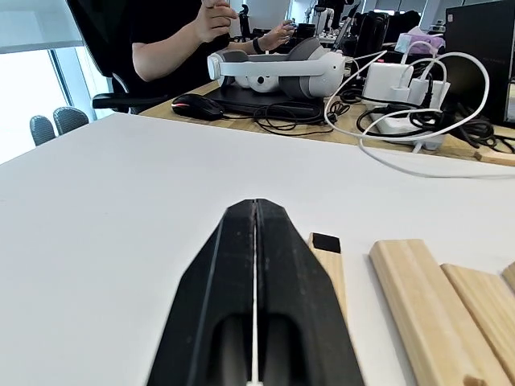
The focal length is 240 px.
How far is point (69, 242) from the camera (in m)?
0.21
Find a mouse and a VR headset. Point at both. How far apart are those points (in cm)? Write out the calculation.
Mouse: pixel (190, 104), depth ≈ 50.4 cm
VR headset: pixel (308, 72), depth ≈ 48.5 cm
Gap across the image ≈ 24.7 cm
Depth gap = 50.4 - 48.5 = 1.9 cm
Total distance = sqrt(gap across the image^2 + depth gap^2) = sqrt(24.7^2 + 1.9^2) = 24.8 cm
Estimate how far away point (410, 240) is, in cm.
19.1
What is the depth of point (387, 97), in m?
0.47
